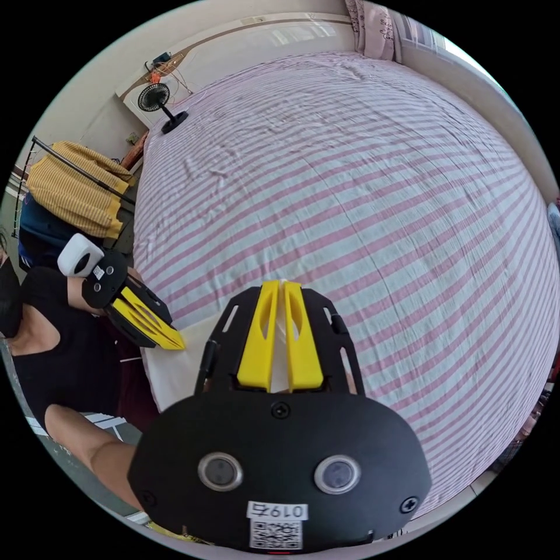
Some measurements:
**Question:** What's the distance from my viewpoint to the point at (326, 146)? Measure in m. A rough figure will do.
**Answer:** 0.29 m.

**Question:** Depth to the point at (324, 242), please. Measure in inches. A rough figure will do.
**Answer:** About 10 in from the camera.

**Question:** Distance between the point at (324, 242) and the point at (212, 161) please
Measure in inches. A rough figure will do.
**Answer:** ~16 in

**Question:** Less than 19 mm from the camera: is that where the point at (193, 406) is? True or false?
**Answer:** false

